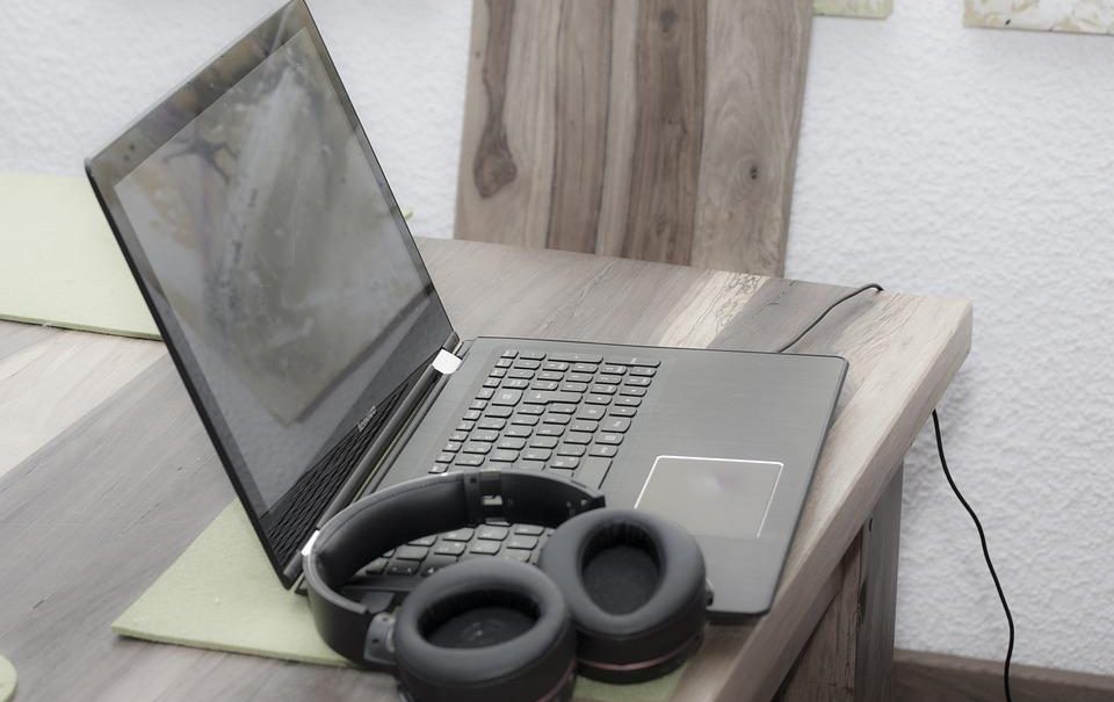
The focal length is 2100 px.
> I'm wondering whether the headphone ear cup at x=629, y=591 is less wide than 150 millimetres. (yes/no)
yes
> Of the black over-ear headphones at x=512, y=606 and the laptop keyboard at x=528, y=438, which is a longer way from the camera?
the laptop keyboard
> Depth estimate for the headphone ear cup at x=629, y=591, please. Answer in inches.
38.5 inches
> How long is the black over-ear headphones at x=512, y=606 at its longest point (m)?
0.184 metres
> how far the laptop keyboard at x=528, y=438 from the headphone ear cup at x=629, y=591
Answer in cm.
20.2 centimetres
